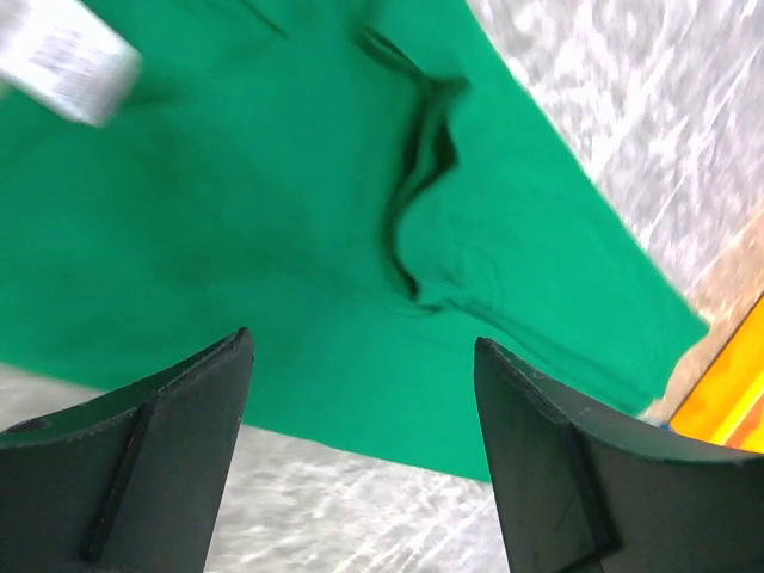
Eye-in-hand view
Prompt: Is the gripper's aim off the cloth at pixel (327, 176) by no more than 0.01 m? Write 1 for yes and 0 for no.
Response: 0

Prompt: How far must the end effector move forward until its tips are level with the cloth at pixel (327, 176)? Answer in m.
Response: 0.099 m.

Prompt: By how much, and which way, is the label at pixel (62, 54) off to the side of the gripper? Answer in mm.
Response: Left 102 mm.

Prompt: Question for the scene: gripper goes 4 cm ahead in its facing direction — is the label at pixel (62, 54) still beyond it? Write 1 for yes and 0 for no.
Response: 1

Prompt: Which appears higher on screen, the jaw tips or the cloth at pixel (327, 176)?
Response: The cloth at pixel (327, 176).

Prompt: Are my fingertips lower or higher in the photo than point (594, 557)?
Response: Higher.

